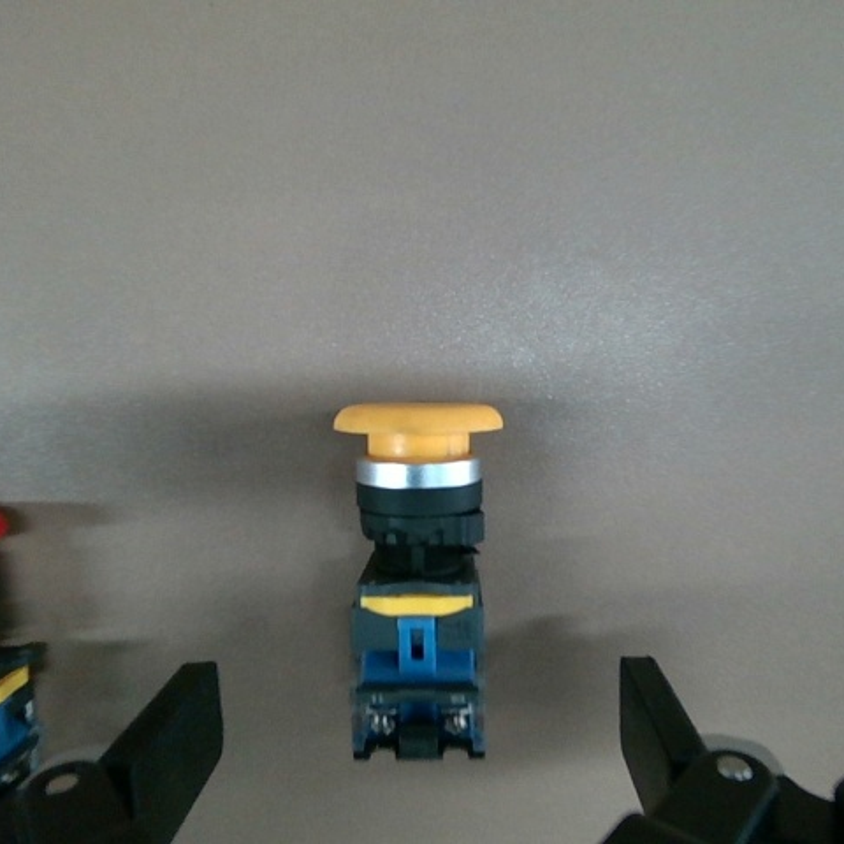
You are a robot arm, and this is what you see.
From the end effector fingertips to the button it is 2.7 cm.
